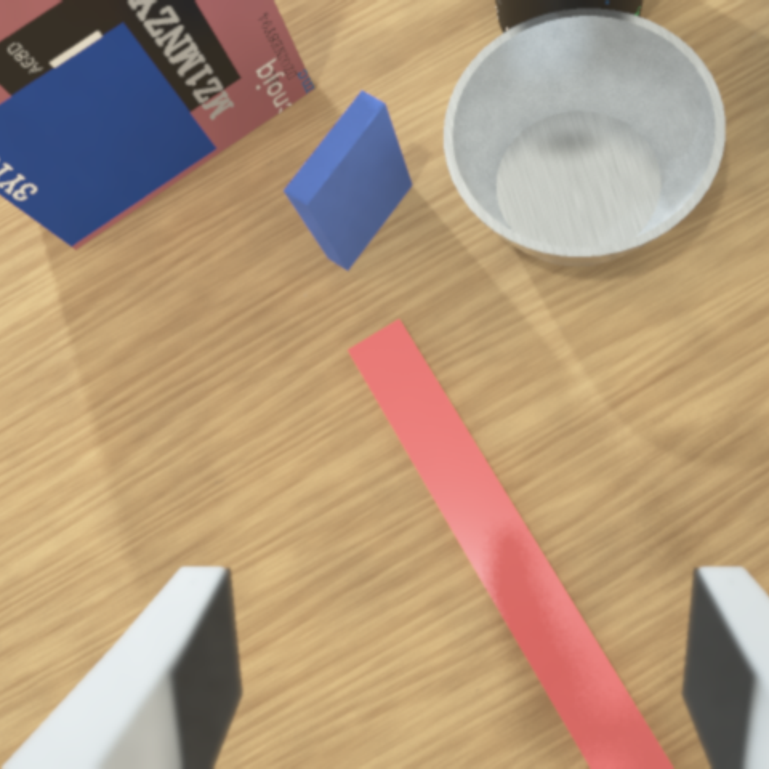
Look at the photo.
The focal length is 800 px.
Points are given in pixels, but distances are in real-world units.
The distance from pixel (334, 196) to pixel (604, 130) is 0.124m.
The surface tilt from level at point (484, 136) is 70 degrees.
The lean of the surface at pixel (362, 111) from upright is 89 degrees.
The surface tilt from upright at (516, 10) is 2 degrees.
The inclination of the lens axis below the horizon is 71 degrees.
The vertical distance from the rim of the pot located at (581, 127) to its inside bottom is 0.042m.
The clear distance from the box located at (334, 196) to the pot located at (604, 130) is 0.019m.
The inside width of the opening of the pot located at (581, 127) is 0.097m.
